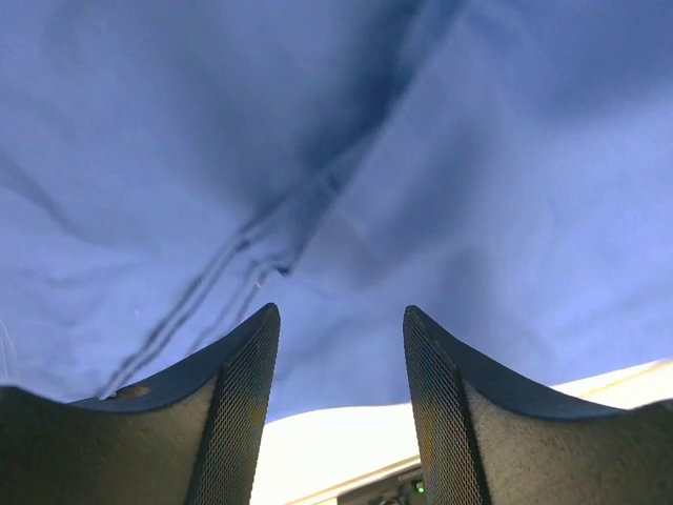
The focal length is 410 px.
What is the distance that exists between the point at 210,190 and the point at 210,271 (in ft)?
0.155

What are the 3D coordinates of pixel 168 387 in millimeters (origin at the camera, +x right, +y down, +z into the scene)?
(-32, 24, 75)

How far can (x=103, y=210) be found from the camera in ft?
0.562

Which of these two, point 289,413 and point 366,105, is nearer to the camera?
point 366,105

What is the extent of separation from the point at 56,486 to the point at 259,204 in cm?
14.5

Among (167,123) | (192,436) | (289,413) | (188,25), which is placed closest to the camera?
(192,436)

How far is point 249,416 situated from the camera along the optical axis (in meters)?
0.105

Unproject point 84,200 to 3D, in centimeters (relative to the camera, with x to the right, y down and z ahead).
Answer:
(-10.7, -2.3, 16.7)

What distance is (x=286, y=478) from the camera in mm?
398

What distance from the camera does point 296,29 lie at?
0.436 ft

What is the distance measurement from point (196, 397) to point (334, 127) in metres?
0.116

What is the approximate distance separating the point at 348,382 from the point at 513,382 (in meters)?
0.212

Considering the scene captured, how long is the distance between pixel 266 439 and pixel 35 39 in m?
0.305

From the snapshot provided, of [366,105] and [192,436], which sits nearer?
[192,436]

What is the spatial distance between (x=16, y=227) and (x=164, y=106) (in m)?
0.090

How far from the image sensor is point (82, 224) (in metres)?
0.174

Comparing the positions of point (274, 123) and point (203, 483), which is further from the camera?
point (274, 123)

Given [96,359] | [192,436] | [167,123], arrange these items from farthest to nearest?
1. [96,359]
2. [167,123]
3. [192,436]

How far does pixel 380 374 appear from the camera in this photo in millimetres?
277

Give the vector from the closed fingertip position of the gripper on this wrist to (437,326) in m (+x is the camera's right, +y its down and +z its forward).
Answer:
(0.029, 0.001, -0.028)

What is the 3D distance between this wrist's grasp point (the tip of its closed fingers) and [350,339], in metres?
0.104

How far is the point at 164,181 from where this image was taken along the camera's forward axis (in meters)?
0.165

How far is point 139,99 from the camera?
143mm

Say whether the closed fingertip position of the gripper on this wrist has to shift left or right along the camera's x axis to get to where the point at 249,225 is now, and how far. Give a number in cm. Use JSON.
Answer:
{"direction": "left", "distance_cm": 4.1}

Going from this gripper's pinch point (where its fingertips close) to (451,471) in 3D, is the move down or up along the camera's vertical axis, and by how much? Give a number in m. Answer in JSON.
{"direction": "down", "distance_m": 0.024}

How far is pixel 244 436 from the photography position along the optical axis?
0.099 meters

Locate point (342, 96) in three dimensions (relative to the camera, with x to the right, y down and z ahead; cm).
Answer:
(0.0, -5.8, 14.9)
